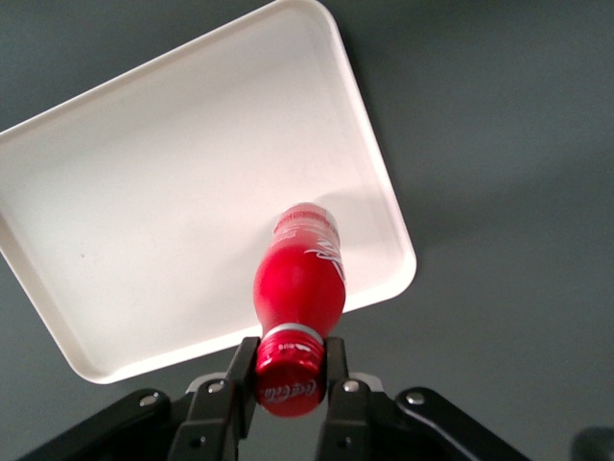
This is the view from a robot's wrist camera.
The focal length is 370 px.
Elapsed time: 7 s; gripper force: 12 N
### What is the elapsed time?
7 s

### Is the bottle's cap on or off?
On

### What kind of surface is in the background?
A plain dark grey surface

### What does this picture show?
A black robotic gripper holds a red Coca-Cola bottle over a shallow, pale tray on a dark grey surface.

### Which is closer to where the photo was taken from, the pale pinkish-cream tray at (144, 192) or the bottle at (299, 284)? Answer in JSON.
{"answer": "bottle"}

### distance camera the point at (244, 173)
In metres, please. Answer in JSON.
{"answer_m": 0.314}

